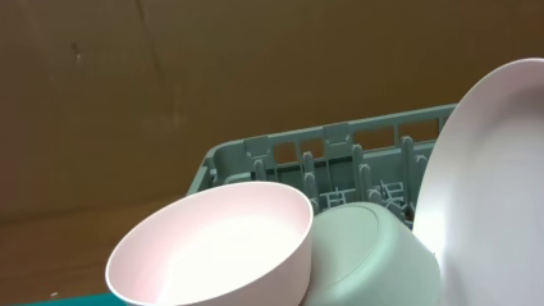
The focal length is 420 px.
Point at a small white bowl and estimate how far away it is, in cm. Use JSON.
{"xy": [210, 264], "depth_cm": 26.1}
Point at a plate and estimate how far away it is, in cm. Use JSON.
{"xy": [543, 223], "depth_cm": 21.0}
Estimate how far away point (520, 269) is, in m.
0.223
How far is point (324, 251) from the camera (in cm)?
24.7
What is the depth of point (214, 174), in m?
0.455
